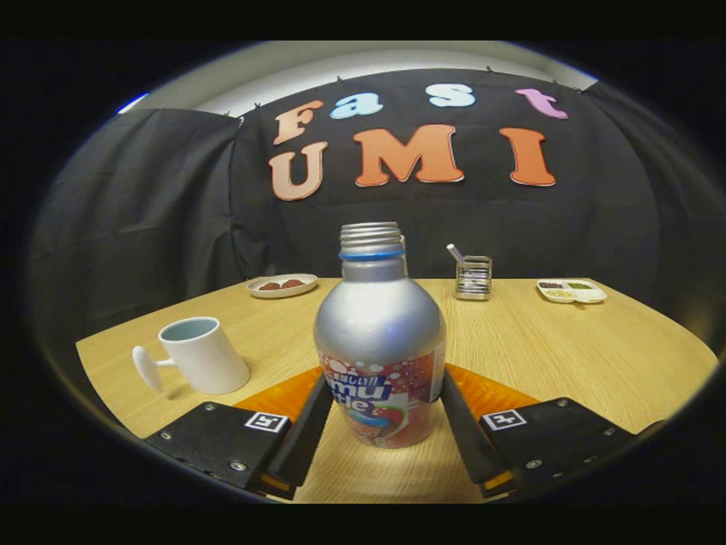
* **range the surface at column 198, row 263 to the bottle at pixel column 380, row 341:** 1054 mm
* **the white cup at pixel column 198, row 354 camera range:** 179 mm
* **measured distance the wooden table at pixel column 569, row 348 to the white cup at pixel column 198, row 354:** 426 mm
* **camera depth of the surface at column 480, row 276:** 478 mm
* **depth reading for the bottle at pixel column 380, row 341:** 95 mm
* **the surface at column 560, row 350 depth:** 229 mm
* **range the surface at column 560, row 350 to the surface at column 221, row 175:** 1297 mm
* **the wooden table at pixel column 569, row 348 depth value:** 227 mm
